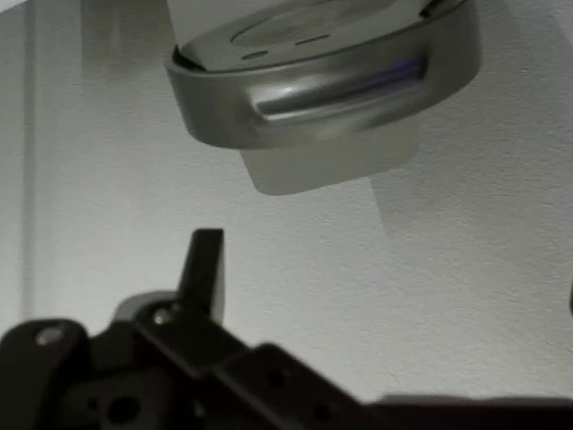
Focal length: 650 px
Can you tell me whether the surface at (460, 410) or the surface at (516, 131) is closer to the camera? The surface at (460, 410)
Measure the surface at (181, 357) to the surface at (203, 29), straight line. 128 millimetres
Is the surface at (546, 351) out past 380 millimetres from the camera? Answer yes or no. Yes
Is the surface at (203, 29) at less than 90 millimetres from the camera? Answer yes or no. No
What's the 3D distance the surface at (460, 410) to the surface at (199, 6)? 151 millimetres
